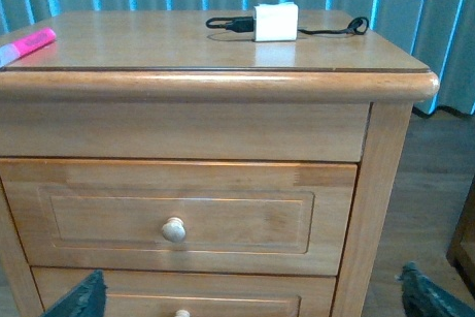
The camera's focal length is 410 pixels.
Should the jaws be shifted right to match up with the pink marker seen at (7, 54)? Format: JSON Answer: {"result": false}
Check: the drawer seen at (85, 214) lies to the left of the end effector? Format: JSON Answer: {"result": true}
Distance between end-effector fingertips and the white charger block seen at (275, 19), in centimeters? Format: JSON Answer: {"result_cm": 41.5}
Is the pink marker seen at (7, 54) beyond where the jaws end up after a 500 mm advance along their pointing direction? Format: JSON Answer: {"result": false}
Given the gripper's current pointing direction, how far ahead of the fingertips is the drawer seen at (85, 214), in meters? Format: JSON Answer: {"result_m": 0.299}
